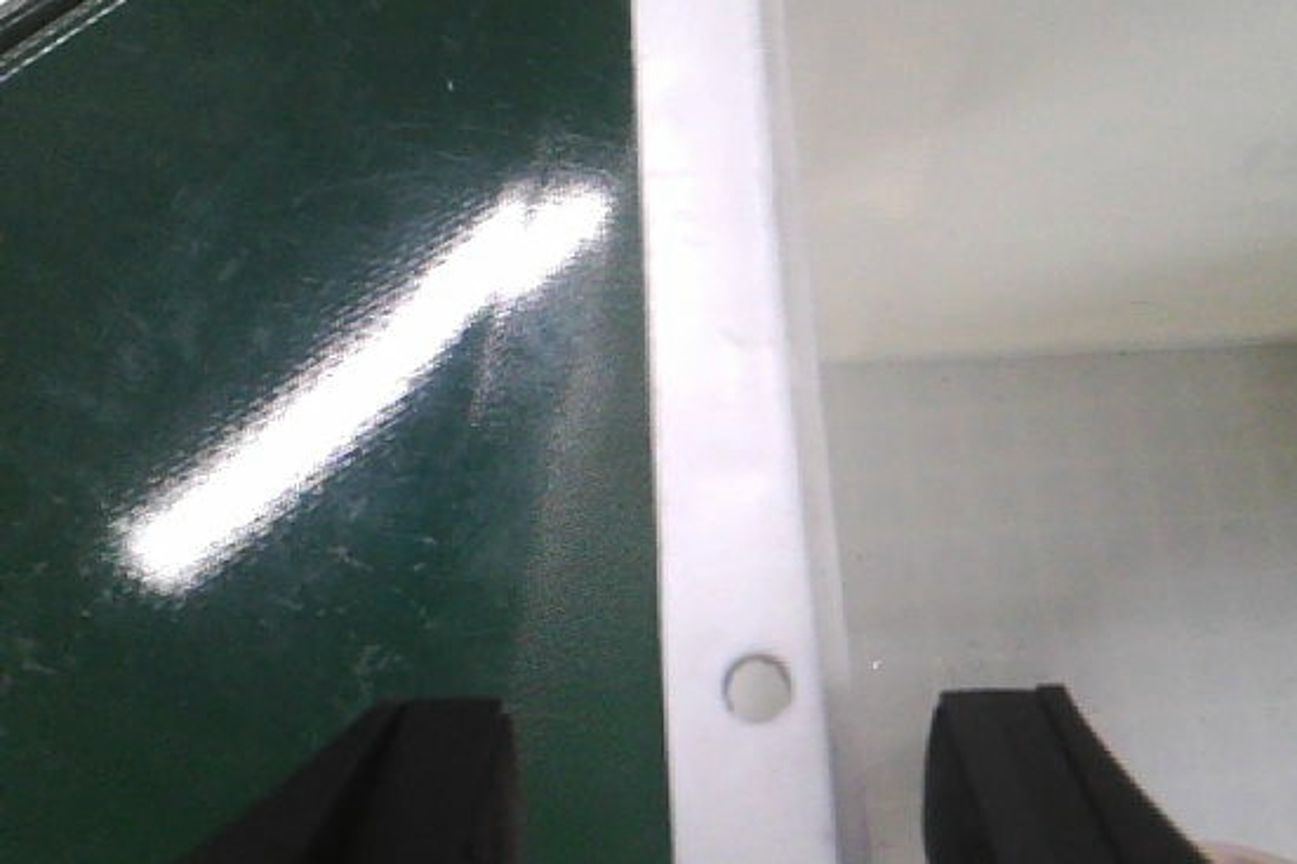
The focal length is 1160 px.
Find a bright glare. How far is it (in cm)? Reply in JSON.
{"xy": [248, 479], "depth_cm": 34.4}
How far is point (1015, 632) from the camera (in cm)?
32.8
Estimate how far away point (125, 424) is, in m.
0.348
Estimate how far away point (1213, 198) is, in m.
0.268
